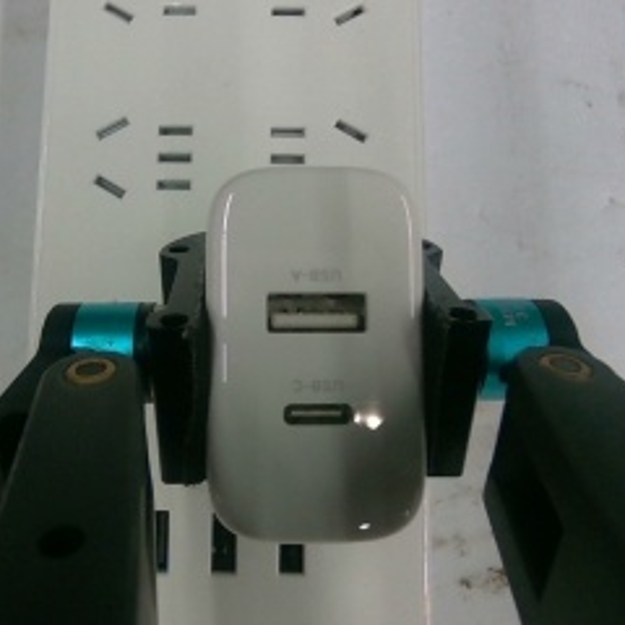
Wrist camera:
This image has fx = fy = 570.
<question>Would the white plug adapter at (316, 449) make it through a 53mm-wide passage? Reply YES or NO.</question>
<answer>YES</answer>
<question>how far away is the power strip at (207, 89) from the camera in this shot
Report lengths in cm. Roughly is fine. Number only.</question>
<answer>13</answer>
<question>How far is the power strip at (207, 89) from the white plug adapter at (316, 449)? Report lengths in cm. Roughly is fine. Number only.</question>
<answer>9</answer>
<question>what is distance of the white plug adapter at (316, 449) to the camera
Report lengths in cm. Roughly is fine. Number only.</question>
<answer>8</answer>
